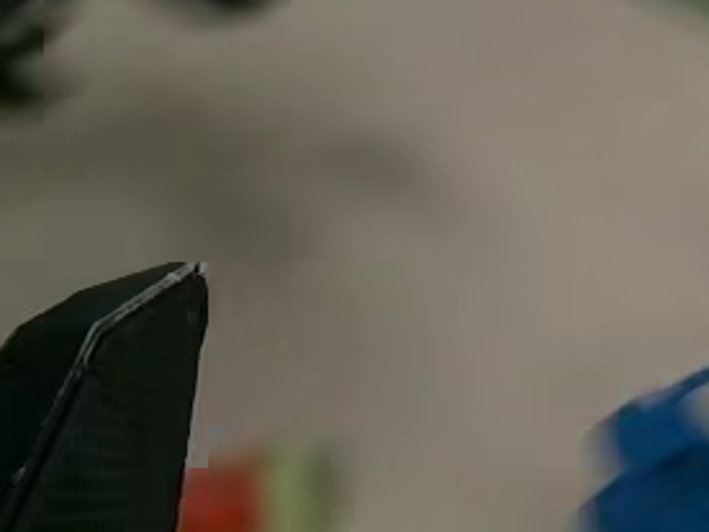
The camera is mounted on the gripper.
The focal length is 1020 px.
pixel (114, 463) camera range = 7.8 cm.
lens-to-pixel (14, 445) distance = 6.8 cm.
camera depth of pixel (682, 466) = 28.8 cm.
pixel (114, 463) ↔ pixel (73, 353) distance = 0.9 cm.
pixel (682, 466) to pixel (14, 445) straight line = 25.3 cm.
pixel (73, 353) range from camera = 7.7 cm.
